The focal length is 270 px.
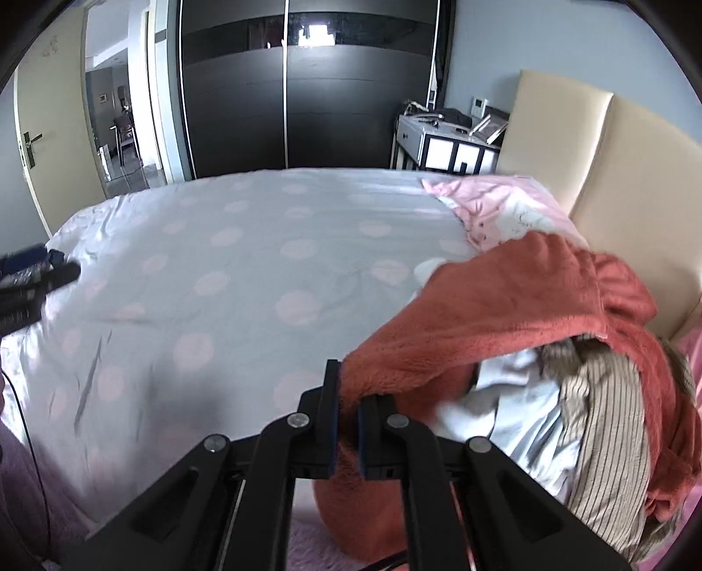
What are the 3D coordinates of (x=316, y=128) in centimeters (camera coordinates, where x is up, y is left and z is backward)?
(119.7, 22.7, -168.0)

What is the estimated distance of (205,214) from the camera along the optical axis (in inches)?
26.31

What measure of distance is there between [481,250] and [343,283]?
34.9 centimetres

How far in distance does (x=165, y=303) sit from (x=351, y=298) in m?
0.364

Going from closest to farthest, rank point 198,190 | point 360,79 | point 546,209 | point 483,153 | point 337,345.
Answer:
point 337,345 < point 546,209 < point 198,190 < point 483,153 < point 360,79

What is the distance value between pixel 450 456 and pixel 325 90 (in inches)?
80.58

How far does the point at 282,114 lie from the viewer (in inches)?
62.23

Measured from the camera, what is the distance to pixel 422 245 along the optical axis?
1.959 ft

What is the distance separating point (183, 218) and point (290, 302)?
0.484 m

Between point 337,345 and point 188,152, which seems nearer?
point 337,345

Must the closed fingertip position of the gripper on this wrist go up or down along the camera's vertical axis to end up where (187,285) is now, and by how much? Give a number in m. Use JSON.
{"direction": "up", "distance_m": 0.052}

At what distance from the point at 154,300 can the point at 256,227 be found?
0.301 m

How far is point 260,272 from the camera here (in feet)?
1.665

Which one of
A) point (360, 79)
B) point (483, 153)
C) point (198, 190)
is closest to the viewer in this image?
point (198, 190)

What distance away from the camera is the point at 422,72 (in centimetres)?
138.2

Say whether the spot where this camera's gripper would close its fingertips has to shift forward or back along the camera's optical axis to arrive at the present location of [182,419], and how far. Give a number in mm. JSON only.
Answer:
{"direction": "forward", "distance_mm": 167}

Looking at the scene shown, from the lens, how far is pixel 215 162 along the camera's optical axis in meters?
1.785

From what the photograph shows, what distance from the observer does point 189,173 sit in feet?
5.936

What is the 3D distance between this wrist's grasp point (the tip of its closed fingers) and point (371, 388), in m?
0.031

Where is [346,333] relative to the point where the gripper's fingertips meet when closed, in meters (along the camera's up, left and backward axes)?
(-0.027, 0.003, -0.292)

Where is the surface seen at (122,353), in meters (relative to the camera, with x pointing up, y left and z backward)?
(-0.109, 0.407, -0.349)

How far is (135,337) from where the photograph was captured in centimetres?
37.7

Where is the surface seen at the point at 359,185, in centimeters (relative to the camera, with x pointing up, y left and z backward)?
(34.4, -3.6, -81.0)

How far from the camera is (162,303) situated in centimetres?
43.7

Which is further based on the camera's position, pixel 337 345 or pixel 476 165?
pixel 476 165

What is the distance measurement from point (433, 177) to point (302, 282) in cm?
71.2

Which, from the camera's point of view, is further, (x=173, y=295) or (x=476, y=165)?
(x=476, y=165)
